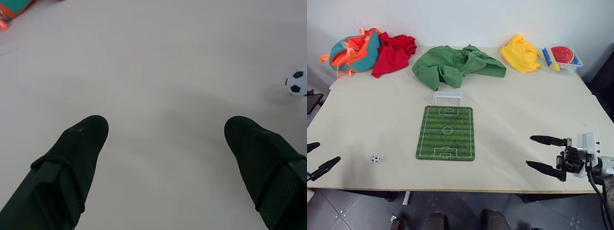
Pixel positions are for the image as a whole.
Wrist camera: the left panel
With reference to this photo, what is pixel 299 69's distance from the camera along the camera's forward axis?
0.509 ft

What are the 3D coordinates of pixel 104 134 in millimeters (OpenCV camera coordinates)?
(-26, 10, 101)

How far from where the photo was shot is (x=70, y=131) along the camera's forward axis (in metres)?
0.077

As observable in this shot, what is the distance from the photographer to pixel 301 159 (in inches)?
2.46

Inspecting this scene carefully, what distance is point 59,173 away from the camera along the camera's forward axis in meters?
0.059

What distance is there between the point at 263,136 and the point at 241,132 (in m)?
0.015

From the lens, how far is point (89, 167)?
7.9 centimetres

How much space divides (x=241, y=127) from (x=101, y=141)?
69 millimetres

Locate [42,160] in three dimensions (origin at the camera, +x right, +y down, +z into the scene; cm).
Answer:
(-3.8, 1.5, 6.3)

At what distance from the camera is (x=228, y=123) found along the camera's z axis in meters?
0.103

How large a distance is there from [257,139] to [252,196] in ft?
0.078

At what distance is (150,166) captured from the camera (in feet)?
0.458

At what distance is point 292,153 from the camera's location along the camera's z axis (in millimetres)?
64

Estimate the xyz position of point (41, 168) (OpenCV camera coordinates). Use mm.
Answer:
(-37, 17, 61)

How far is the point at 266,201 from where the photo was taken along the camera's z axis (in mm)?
68

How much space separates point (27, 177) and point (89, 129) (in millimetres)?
30
